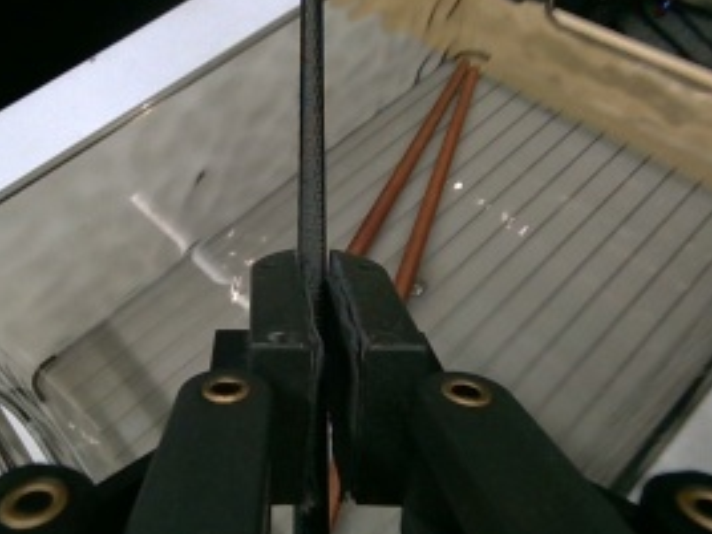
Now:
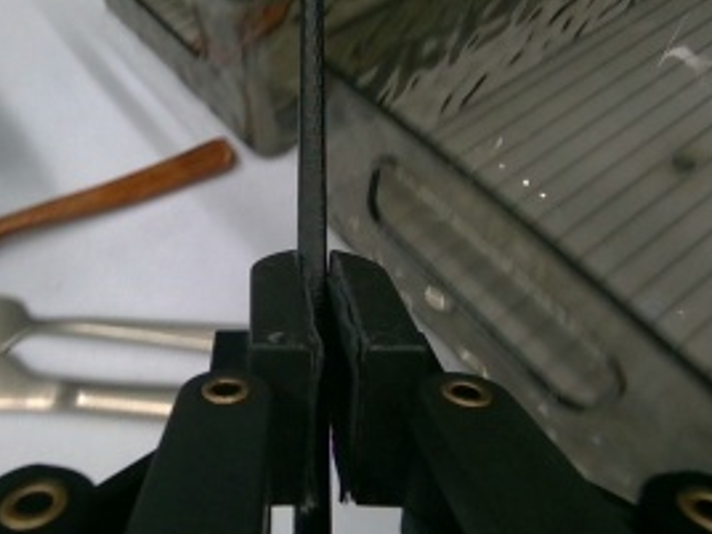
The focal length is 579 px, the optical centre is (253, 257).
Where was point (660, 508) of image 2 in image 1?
on the gripper
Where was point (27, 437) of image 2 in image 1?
out of view
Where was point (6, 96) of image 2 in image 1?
out of view
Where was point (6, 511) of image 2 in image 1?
on the gripper
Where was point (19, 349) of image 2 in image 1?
out of view
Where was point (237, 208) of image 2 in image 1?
out of view
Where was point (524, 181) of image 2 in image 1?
out of view
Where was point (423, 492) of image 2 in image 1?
on the gripper
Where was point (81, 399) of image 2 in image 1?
out of view
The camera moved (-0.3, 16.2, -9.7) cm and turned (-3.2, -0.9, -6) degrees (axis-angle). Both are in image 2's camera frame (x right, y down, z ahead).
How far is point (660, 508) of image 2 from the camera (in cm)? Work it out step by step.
In image 1: it moves with the camera, so can't triangulate
Depth ≈ 5.4 cm
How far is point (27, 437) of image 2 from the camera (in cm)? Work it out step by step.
In image 1: out of view, so can't triangulate
Depth ≈ 19.0 cm
